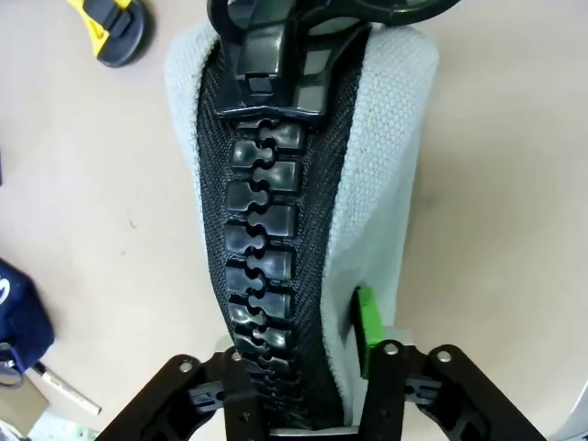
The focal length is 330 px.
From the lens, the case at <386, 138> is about 71 mm away.
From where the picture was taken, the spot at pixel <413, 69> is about 69 mm away.
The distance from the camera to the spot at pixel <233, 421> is 76 mm.
